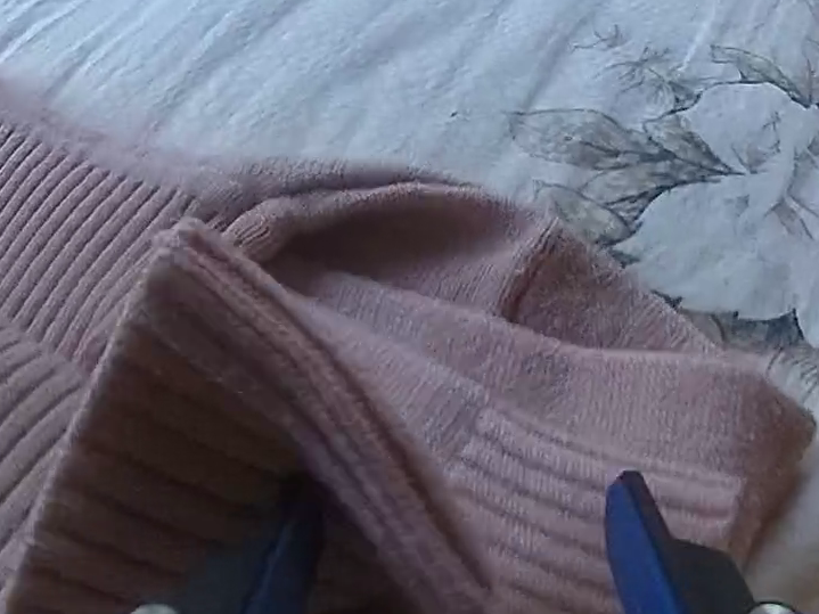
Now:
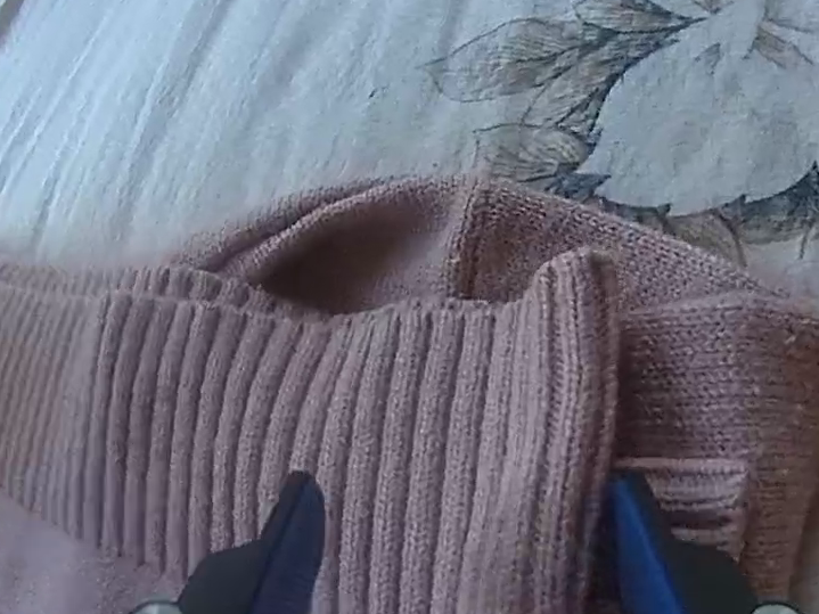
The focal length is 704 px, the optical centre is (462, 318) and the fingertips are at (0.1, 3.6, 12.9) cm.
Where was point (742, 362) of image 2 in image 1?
[745, 413]
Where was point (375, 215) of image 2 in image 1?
[458, 210]
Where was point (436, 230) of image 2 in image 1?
[507, 242]
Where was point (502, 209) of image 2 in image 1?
[567, 247]
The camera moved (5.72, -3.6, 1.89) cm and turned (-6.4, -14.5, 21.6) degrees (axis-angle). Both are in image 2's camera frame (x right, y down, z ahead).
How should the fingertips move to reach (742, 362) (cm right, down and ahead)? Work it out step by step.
Same point in image 1: (745, 413)
Lens distortion: large, but it mostly cancels out here
Without the rotation = (745, 413) rotated by (6.4, 14.5, -21.6) degrees = (980, 179)
Disparity in x = 980 - 742 = 238 px
Pixels from centre = 980 - 462 = 518 px
Depth = (focal length * move right - pixels from centre * move ahead) / disparity = (704 * 5.72 - 518 * 1.89) / 238 = (4026.88 - 979.02) / 238 = 3047.86 / 238 = 12.8 cm
Right of the camera: about 5.4 cm
Down from the camera: about 0.9 cm
From the fingertips = (right, down, depth) - fingertips = (5.4, 0.9, 12.8) - (0.1, 3.6, 12.9) = (5.3, -2.7, -0.1) cm
Is that point where the fingertips would close? no
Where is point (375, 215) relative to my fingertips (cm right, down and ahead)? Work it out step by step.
Same point in image 1: (458, 210)
Lens distortion: small
Without the rotation = (458, 210) rotated by (6.4, 14.5, -21.6) degrees = (580, 101)
Disparity in x = 580 - 375 = 205 px
Pixels from centre = 580 - 462 = 118 px
Depth = (focal length * move right - pixels from centre * move ahead) / disparity = (704 * 5.72 - 118 * 1.89) / 205 = (4026.88 - 223.02) / 205 = 3803.86 / 205 = 18.6 cm
Right of the camera = (x - centre x) * depth / focal length = (375 - 462) * 18.6 / 704 = -2.3 cm
Down from the camera = (y - centre y) * depth / focal length = (215 - 318) * 18.6 / 704 = -2.7 cm
From the fingertips = (right, down, depth) - fingertips = (-2.3, -2.7, 18.6) - (0.1, 3.6, 12.9) = (-2.4, -6.3, 5.7) cm
Is that point where the fingertips would close? no
